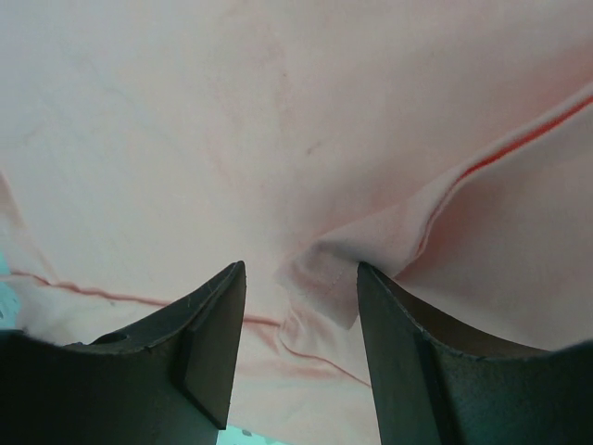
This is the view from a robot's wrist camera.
What's the depth to the spot at (281,73)? A rough figure will do. Spell it out.

fifteen centimetres

The spot at (520,44) or the spot at (273,293): which one is nearer the camera?

the spot at (520,44)

The spot at (371,82) or the spot at (64,22): which one is nearer the camera?

the spot at (371,82)

